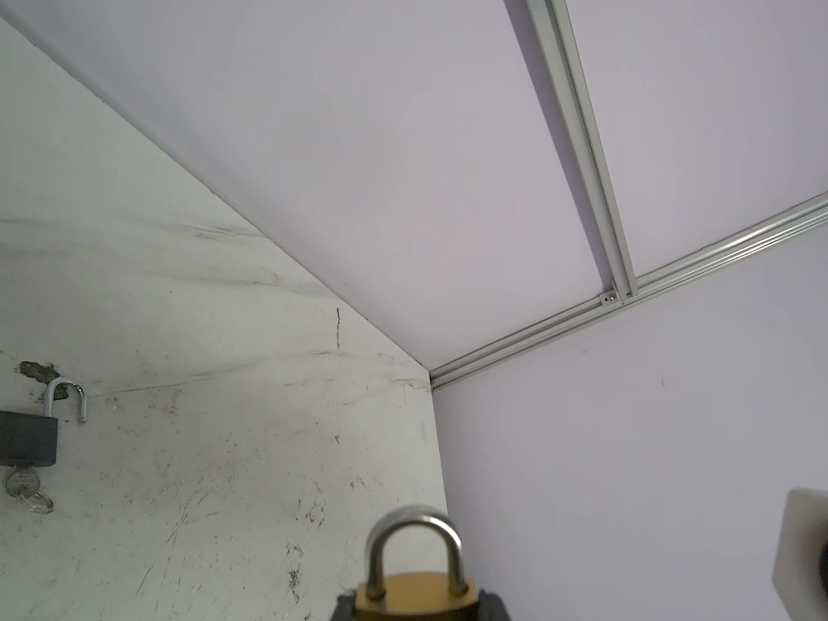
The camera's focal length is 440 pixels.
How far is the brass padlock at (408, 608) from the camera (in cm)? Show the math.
Physical span ≈ 2.4 cm
Opposite edges: (355, 608), (476, 610)
Span in pixels = √((476 − 355)² + (610 − 608)²) = 121 px
Distance = focal length × physical span / span in pixels = 440 × 2.4 / 121 = 8.7 cm
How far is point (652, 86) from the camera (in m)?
0.483
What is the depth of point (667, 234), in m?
0.674
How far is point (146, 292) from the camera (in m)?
0.386
